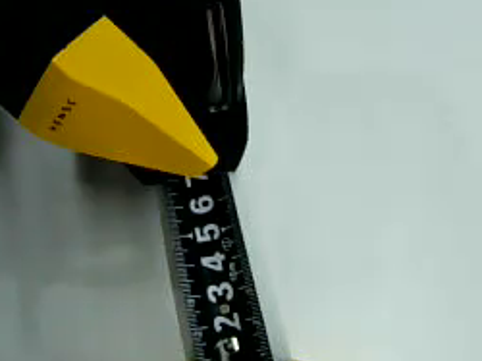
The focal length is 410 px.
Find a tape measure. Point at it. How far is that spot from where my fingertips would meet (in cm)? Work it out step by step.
Where the fingertips would meet: pixel (252, 350), depth ≈ 12.5 cm
Tape measure: pixel (213, 282), depth ≈ 11.8 cm
Forward = object depth − fingertip depth = 11.8 − 12.5 = -0.7 cm
Right of the fingertips ≈ -1.2 cm
Down from the fingertips ≈ -2.6 cm
Total distance = √(forward² + right² + down²) = √((-0.7)² + (-1.2)² + (-2.6)²) = 2.9 cm
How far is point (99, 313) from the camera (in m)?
0.134
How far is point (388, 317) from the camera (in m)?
0.132
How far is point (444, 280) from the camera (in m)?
0.137
